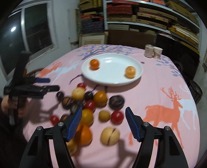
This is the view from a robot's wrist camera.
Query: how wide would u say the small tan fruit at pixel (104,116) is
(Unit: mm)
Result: approximately 28 mm
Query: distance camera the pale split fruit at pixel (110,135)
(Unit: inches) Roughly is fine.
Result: approximately 5 in
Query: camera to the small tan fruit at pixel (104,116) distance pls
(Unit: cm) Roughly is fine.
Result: approximately 17 cm
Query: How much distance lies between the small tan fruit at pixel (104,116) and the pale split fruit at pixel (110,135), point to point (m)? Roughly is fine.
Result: approximately 0.05 m
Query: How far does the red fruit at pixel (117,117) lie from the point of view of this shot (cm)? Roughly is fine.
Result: approximately 17 cm
